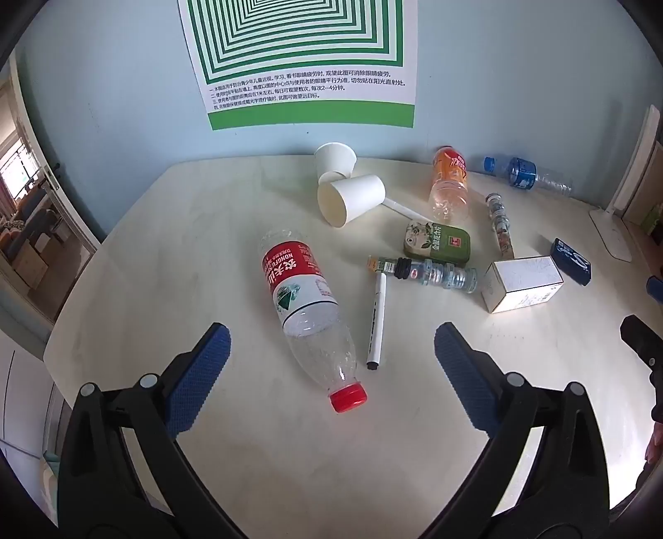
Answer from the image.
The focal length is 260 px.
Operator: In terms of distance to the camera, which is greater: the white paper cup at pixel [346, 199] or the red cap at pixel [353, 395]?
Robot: The white paper cup, I'd say.
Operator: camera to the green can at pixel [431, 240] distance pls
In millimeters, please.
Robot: The camera is 325 mm from the green can at pixel [431, 240].
